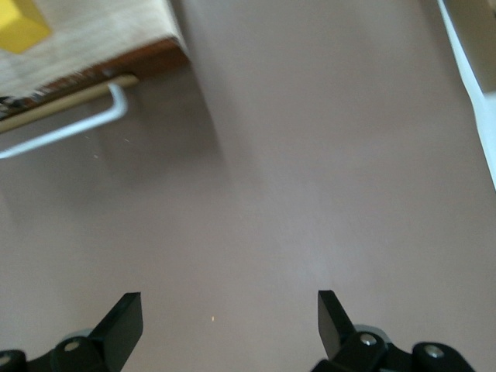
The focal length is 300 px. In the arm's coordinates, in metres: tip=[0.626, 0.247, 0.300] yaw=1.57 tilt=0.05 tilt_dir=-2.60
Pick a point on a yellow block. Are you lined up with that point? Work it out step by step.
Yellow block: pixel (25, 27)
Spot straight below the gripper: (246, 212)
Error right in the picture ≈ -0.201 m
Error up in the picture ≈ 0.205 m
Picture right, in the arm's axes = (cos(yaw), sin(yaw)) = (cos(1.57), sin(1.57)) = (0.001, 1.000)
Picture up, in the arm's axes = (-sin(yaw), cos(yaw)) = (-1.000, 0.001)
Move = error right * picture right + error up * picture up = -0.201 * (0.001, 1.000) + 0.205 * (-1.000, 0.001) = (-0.205, -0.201) m
Target = tip + move = (0.626, 0.247) + (-0.205, -0.201) = (0.421, 0.046) m
Distance to move = sqrt((-0.205)^2 + (-0.201)^2) = 0.287 m
Lined up (within 0.02 m)? 0.287 >= 0.02, so no
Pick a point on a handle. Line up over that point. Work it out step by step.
Handle: pixel (32, 142)
Spot straight below the gripper: (246, 212)
Error right in the picture ≈ -0.318 m
Error up in the picture ≈ 0.110 m
Picture right, in the arm's axes = (cos(yaw), sin(yaw)) = (cos(1.57), sin(1.57)) = (0.001, 1.000)
Picture up, in the arm's axes = (-sin(yaw), cos(yaw)) = (-1.000, 0.001)
Move = error right * picture right + error up * picture up = -0.318 * (0.001, 1.000) + 0.110 * (-1.000, 0.001) = (-0.110, -0.318) m
Target = tip + move = (0.626, 0.247) + (-0.110, -0.318) = (0.516, -0.071) m
Distance to move = sqrt((-0.110)^2 + (-0.318)^2) = 0.336 m
Lined up to begin with (within 0.02 m)? 0.336 >= 0.02, so no
